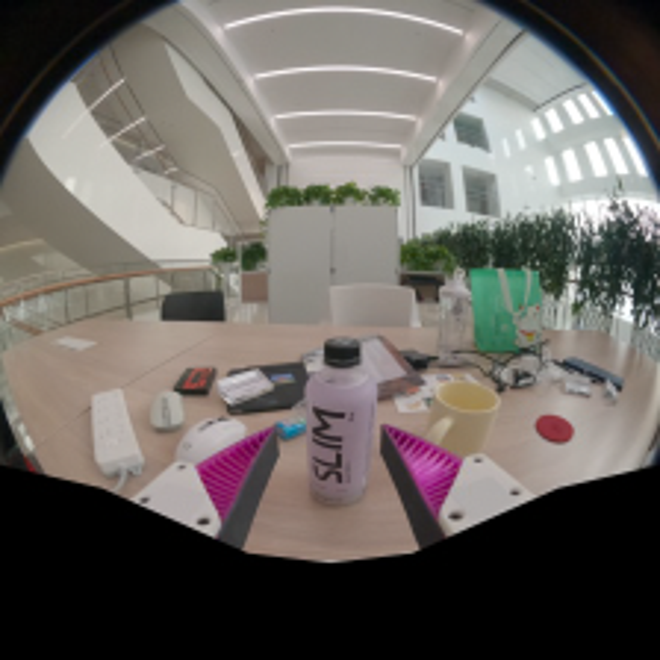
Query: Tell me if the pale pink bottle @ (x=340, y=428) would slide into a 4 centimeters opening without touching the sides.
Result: No
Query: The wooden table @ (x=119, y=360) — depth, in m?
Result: Approximately 0.575 meters.
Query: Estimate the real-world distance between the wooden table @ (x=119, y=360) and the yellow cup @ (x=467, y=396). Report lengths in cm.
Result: Somewhere around 87.8 centimeters.
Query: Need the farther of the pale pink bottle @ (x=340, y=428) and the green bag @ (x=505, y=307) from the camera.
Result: The green bag, it's more distant.
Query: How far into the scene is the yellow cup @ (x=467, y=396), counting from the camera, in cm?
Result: 32.3 centimeters.
